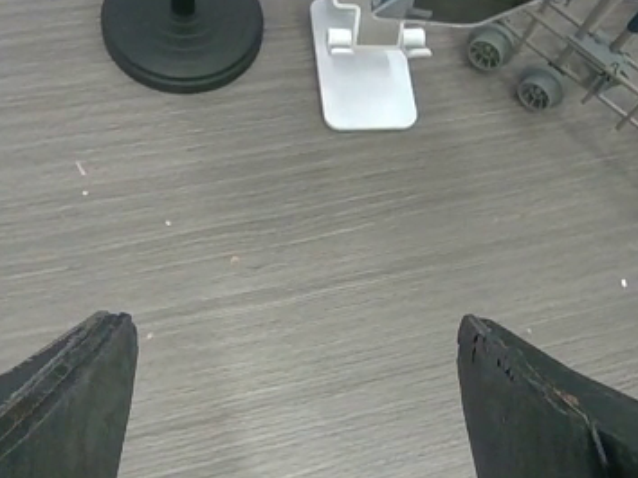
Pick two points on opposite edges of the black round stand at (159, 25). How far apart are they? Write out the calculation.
Real size ≈ 10.9 cm
Endpoints: (101, 25), (262, 25)
Size in pixels = 262 − 101 = 161 px
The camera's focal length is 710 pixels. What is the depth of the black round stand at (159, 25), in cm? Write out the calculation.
Distance = focal length × real size / size in pixels = 710 × 10.9 / 161 = 48.1 cm
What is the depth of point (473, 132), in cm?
50.3
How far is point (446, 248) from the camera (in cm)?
46.7
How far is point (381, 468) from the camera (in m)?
0.41
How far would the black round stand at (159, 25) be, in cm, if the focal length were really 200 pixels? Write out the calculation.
Distance = focal length × real size / size in pixels = 200 × 10.9 / 161 = 13.5 cm
